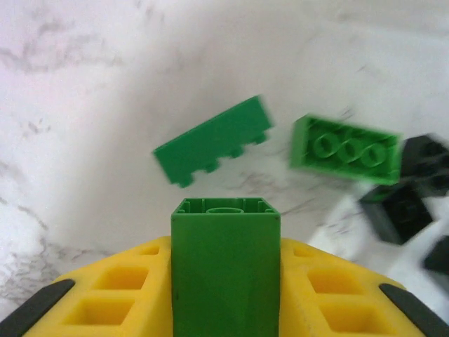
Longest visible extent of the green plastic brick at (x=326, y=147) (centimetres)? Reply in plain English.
Roughly 6.8 cm.
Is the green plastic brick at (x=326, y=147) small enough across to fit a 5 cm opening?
yes
